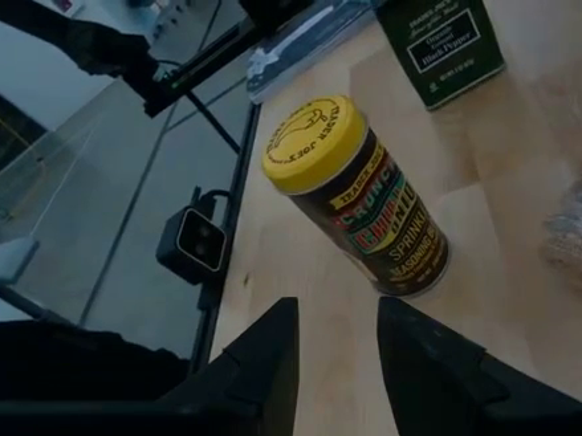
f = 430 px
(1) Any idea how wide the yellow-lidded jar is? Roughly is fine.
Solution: 5 cm
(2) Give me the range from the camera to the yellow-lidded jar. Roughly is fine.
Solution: 18 cm
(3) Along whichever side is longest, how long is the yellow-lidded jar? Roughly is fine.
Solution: 11 cm
